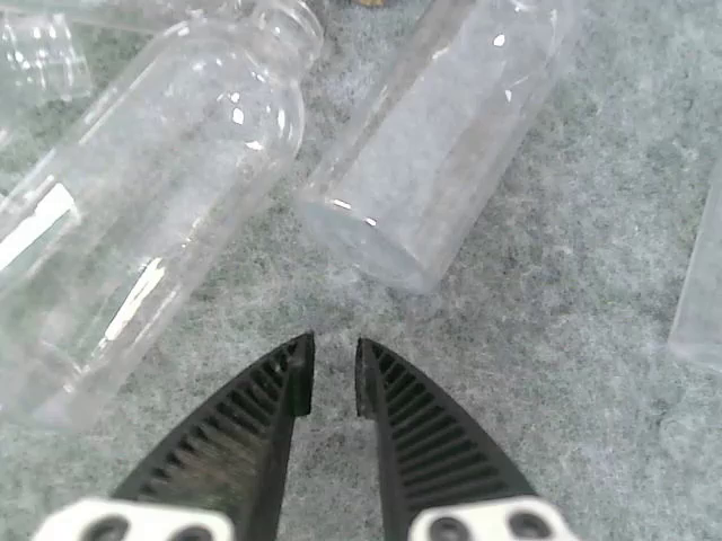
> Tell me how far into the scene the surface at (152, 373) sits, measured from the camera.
13.2 cm.
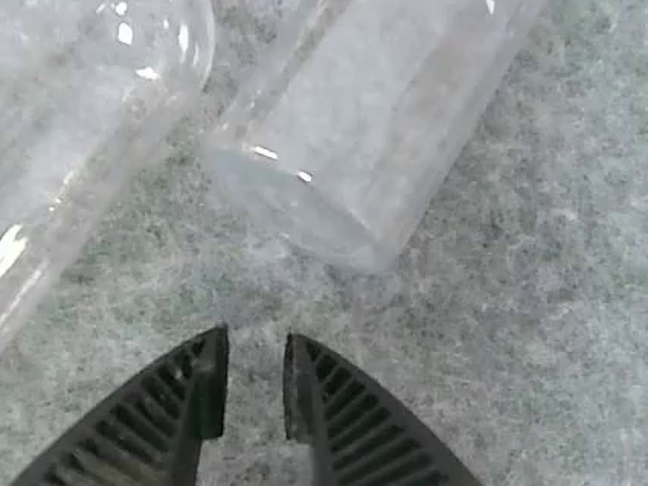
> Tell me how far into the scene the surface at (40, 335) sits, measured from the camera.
13.1 cm.
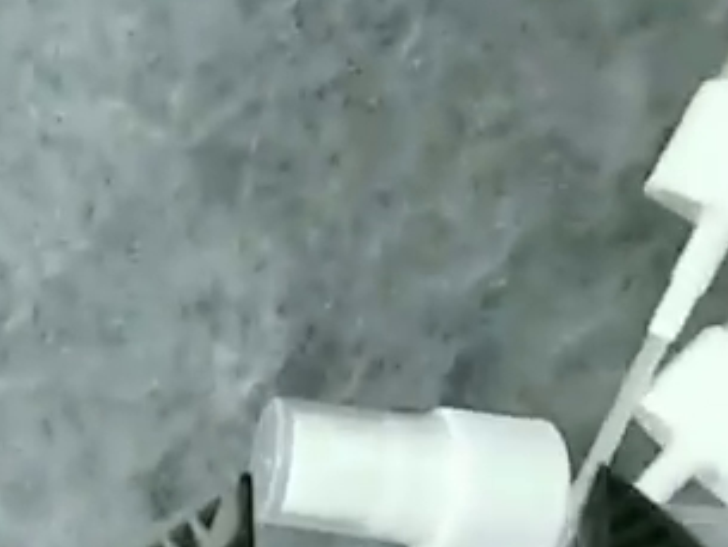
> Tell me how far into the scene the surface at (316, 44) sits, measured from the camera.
14.8 cm.
